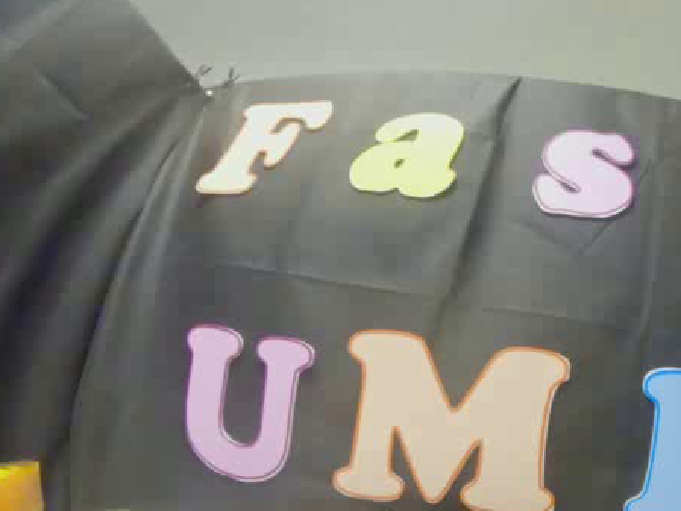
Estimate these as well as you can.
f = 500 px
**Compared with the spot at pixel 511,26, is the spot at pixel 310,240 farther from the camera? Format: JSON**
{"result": false}

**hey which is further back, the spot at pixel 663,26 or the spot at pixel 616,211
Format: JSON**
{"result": "spot at pixel 663,26"}

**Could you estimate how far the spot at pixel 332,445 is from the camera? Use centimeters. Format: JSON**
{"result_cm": 79.6}

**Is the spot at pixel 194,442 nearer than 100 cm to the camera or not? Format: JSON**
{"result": true}

